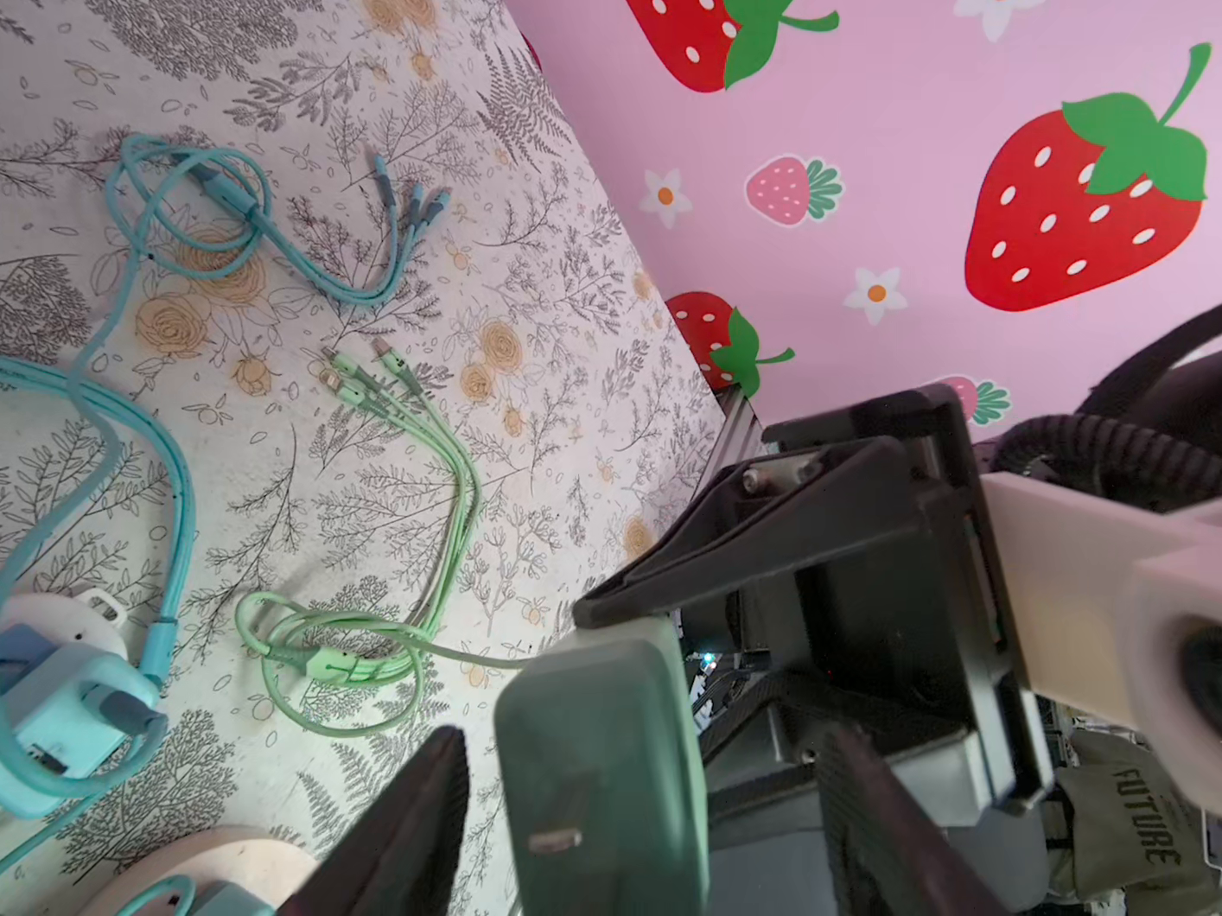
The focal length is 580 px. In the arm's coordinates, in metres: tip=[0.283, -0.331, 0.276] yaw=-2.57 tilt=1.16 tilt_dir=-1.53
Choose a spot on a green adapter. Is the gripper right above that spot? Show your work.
Green adapter: at (640, 798)
Spot straight below the gripper: (166, 742)
Offset right in the picture ≈ -0.003 m
Offset up in the picture ≈ -0.005 m
Picture right, in the arm's axes = (cos(yaw), sin(yaw)) = (cos(-2.57), sin(-2.57)) = (-0.841, -0.541)
Picture up, in the arm's axes = (-sin(yaw), cos(yaw)) = (0.541, -0.841)
Move = offset right · picture right + offset up · picture up = -0.003 · (-0.841, -0.541) + (-0.005) · (0.541, -0.841) = (0.000, 0.006) m
Goal = tip + move = (0.283, -0.331) + (0.000, 0.006) = (0.283, -0.325) m
Distance to move = √(0.000² + 0.006²) = 0.006 m
Lined up (within 0.02 m)? 0.006 < 0.02, so yes
